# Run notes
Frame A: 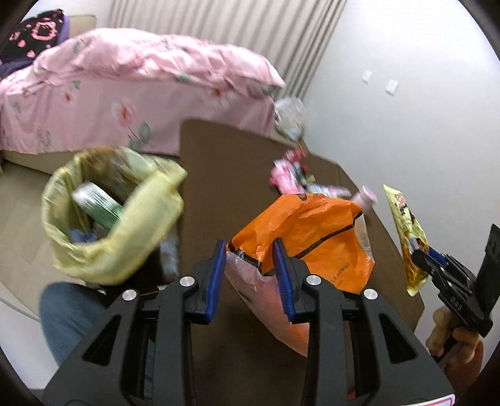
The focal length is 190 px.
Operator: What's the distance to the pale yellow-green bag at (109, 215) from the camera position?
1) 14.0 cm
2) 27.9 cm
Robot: 2)
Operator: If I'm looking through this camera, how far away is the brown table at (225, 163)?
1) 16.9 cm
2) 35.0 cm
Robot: 2)
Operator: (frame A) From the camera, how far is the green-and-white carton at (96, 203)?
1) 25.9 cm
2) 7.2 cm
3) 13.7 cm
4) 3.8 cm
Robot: 1)
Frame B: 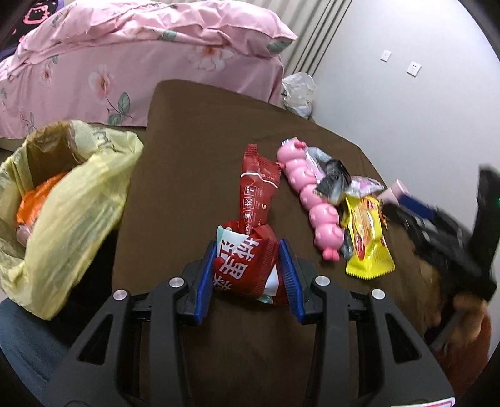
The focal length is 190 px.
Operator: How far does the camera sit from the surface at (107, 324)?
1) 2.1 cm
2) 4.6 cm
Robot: 2)
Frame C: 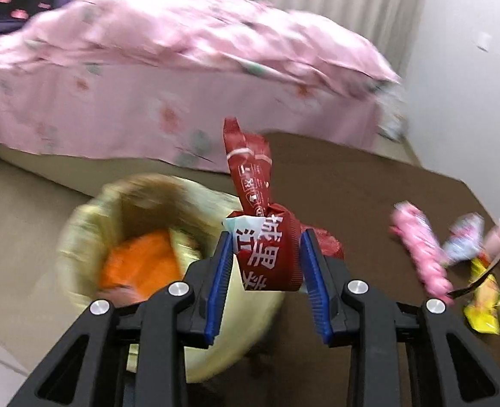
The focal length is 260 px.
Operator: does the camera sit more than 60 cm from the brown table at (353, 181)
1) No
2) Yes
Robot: 1)
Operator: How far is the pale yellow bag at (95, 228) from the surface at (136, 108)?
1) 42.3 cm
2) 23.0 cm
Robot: 1)
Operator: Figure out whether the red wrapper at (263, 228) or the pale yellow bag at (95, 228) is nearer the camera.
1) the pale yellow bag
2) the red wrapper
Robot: 2)
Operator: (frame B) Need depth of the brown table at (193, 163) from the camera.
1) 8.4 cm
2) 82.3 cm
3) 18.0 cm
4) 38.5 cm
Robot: 3)
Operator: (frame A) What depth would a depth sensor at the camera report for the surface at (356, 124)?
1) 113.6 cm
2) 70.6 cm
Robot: 1)
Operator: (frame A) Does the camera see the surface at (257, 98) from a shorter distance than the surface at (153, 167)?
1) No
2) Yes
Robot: 1)
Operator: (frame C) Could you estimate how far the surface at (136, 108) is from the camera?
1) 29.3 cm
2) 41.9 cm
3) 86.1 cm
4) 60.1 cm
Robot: 4)
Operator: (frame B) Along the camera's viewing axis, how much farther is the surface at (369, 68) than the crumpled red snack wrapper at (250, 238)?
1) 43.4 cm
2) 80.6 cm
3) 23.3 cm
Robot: 2)
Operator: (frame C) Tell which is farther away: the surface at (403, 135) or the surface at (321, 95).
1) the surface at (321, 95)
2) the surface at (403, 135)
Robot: 2)
